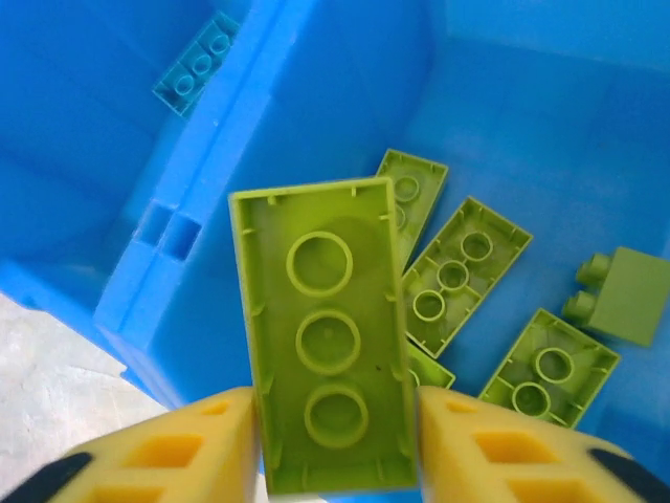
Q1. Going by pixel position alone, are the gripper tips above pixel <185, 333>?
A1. no

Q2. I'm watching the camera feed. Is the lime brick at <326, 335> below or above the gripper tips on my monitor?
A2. above

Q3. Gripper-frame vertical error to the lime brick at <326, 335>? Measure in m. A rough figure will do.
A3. up 0.02 meters

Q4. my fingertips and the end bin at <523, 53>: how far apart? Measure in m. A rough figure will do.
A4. 0.20 meters

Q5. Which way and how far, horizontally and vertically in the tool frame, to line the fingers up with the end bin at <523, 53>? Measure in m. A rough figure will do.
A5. right 0.10 meters; up 0.07 meters

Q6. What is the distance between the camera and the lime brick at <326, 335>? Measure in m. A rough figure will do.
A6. 0.09 meters

